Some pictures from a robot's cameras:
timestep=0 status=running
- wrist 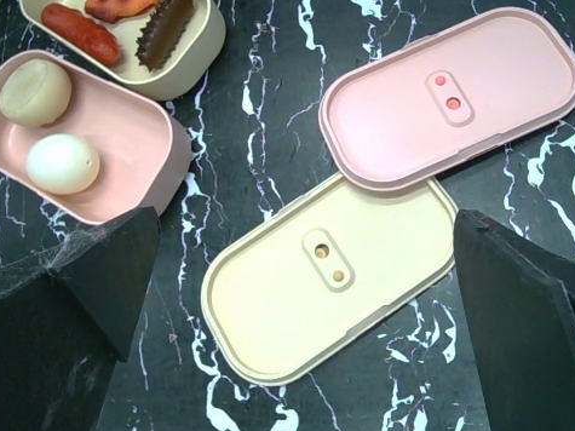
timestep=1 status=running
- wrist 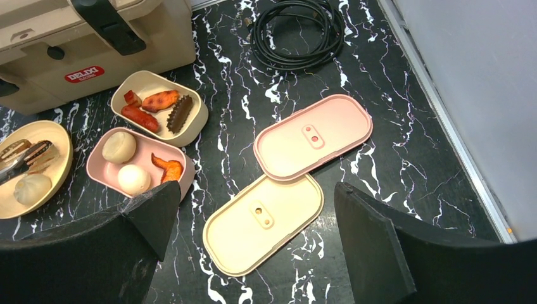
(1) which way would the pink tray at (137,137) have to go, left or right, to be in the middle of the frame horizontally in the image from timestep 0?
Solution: right
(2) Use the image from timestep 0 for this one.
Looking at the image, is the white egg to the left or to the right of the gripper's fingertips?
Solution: left
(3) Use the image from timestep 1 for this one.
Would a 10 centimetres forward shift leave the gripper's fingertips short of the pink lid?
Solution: yep
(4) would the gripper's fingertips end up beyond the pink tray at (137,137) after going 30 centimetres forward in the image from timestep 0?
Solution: yep
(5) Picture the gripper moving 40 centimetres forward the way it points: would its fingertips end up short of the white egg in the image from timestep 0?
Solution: nope
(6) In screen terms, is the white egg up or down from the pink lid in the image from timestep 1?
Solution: down
